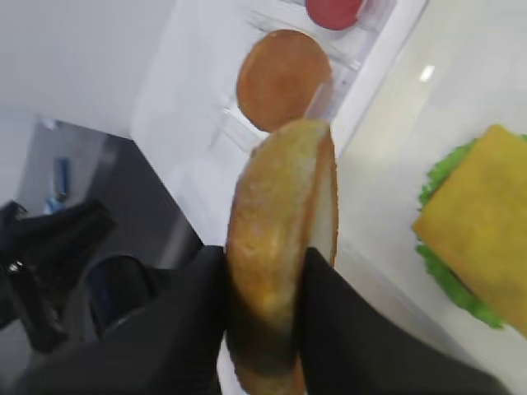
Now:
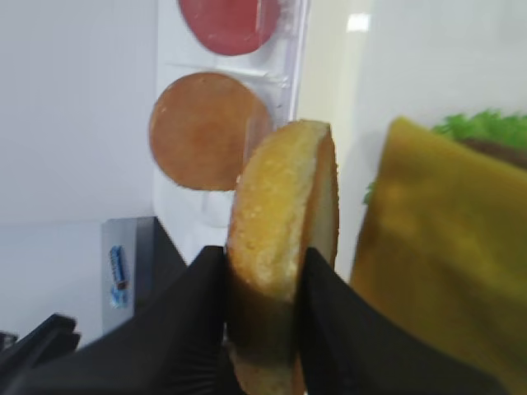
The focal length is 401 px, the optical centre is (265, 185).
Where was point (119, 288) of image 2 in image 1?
[59, 199]
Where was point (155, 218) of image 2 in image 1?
[131, 142]
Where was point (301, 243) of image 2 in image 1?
moved
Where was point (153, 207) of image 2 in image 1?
[133, 129]
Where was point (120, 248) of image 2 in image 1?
[69, 160]
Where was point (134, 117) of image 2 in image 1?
[142, 38]
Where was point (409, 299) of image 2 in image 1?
[468, 237]
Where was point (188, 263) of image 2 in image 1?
[170, 191]
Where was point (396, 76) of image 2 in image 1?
[470, 92]
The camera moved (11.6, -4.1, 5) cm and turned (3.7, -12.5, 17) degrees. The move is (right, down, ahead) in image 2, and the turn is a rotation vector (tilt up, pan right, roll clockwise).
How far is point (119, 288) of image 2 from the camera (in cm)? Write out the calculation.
Same point in image 1: (59, 199)
Lens distortion: small
Without the rotation = (59, 199) rotated by (-3.7, 12.5, -17) degrees = (173, 266)
Parallax in x = 173 - 119 = 54 px
Pixels from centre = 173 - 265 = -92 px
Depth = (focal length * move right - pixels from centre * move ahead) / parallax = (401 * 11.6 - (-92) * 5) / 54 = (4651.6 - (-460)) / 54 = 5111.6 / 54 = 94.7 cm
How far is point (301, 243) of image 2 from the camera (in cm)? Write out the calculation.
Same point in image 1: it moved, so can't triangulate
Depth: about 9.7 cm
